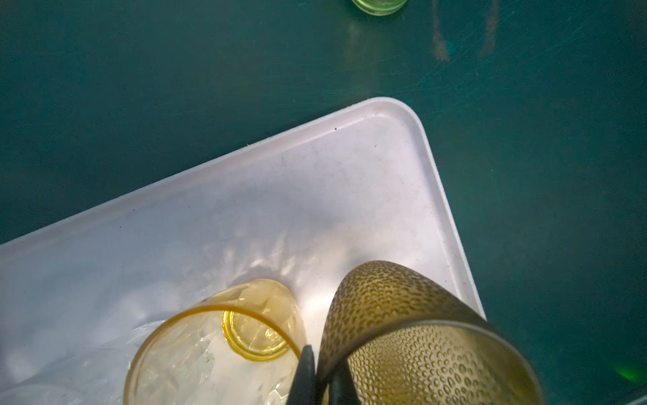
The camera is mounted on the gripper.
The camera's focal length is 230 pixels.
- If I'm looking through this camera, how far away is the lilac-pink tray seen at (315,192)?
- Roughly 18.6 cm from the viewpoint.
- Along the viewing direction, how far away is the spot at pixel (244,87)?
- Roughly 18.6 cm.
- Give an estimate of the distance between the lilac-pink tray seen at (315,192) and the spot at pixel (340,86).
- The distance is about 8.6 cm.
